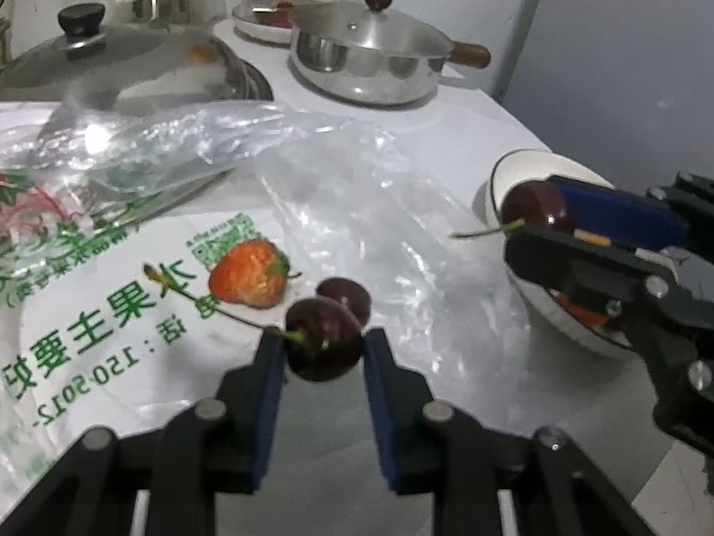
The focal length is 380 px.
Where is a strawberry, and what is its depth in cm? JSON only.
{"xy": [253, 273], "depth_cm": 16.7}
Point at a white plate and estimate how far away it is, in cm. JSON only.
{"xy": [528, 163], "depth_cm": 26.5}
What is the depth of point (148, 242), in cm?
20.3
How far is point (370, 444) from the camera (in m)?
0.146
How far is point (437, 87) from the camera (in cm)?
40.4
